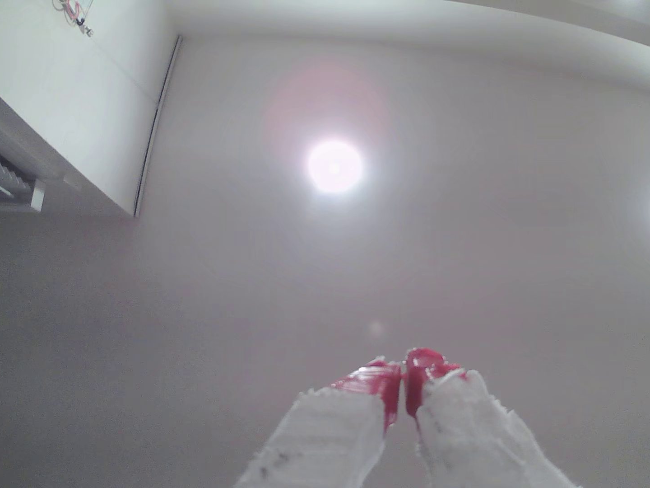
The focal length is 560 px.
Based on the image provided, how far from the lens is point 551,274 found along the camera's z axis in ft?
2.743

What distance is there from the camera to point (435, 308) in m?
0.827

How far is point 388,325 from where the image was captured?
0.823 meters

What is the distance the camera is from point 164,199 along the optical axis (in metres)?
0.886

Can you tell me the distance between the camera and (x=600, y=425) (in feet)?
2.511

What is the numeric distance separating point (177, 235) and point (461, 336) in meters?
0.472

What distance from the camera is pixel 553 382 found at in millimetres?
789

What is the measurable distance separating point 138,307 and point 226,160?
28.0 cm

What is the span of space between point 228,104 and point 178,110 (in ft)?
0.306

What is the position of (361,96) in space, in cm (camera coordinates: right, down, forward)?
(6.1, -25.2, 92.4)

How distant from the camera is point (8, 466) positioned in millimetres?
773

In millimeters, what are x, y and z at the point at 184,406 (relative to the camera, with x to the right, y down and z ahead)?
(-218, 247, 799)

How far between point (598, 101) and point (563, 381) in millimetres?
532

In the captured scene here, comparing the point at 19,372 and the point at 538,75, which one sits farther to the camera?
the point at 538,75

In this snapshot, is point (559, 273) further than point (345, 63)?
No

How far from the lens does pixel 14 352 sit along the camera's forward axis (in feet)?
2.726

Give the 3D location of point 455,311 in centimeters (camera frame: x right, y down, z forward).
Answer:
(19.7, 10.2, 82.4)

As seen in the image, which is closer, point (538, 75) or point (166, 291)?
point (166, 291)

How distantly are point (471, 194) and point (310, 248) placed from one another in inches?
10.70

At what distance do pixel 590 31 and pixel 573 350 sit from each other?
55.3 cm

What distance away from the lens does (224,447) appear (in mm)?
780
